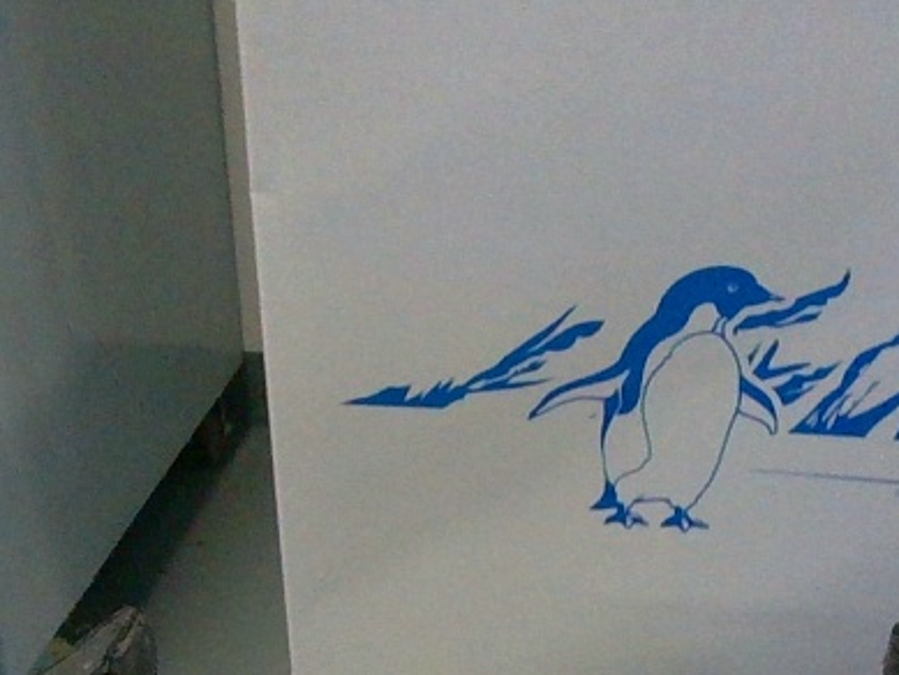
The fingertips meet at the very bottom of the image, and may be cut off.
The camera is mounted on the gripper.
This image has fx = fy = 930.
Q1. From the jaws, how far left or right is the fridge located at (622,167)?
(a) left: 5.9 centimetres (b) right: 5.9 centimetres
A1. b

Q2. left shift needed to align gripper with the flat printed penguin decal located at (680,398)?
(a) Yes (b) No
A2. b

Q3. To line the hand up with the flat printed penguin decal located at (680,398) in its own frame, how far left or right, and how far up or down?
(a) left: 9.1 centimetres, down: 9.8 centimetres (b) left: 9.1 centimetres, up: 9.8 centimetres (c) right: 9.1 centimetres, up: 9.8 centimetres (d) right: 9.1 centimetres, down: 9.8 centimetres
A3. d

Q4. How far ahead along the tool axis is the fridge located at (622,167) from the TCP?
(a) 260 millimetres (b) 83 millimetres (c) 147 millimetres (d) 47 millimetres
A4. a

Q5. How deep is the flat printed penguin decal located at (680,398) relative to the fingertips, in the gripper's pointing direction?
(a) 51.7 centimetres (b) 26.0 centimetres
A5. b

